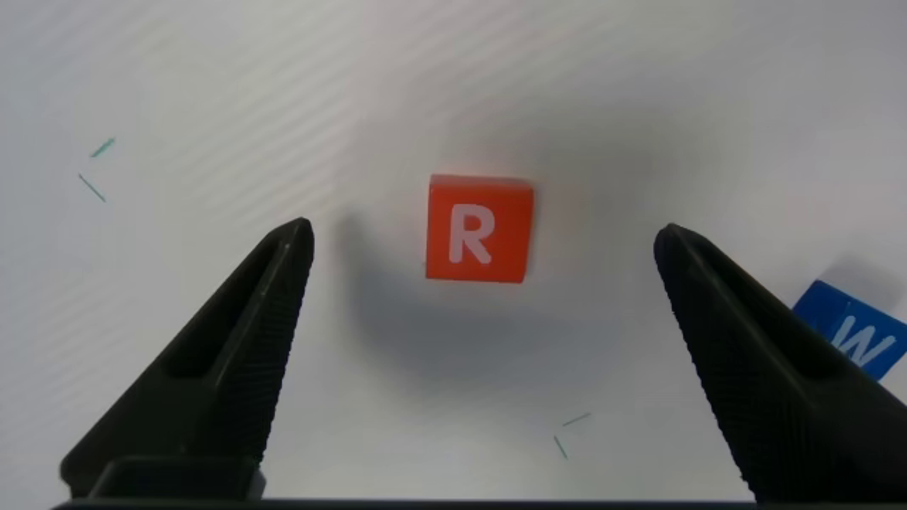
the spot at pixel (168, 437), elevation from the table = 9 cm
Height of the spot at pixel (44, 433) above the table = 0 cm
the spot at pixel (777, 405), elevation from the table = 8 cm
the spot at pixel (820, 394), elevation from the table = 8 cm
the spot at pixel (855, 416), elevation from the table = 8 cm
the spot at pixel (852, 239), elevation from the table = 0 cm
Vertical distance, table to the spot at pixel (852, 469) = 9 cm
